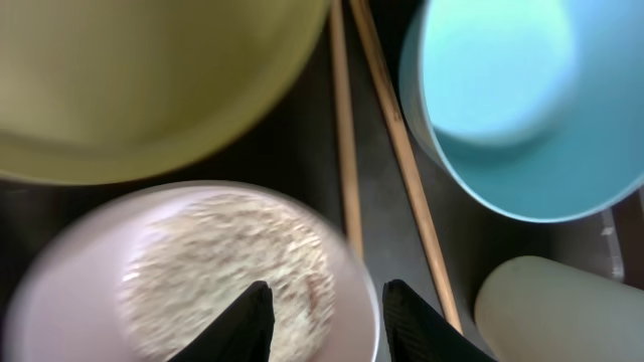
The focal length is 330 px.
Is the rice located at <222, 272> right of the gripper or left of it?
left

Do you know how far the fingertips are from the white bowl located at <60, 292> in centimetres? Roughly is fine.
12 centimeters

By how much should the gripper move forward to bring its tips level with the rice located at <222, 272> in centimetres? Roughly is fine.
5 centimeters

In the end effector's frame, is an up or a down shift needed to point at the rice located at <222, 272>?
down

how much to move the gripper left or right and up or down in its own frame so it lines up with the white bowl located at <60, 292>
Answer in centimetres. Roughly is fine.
left: 11 centimeters / down: 3 centimeters

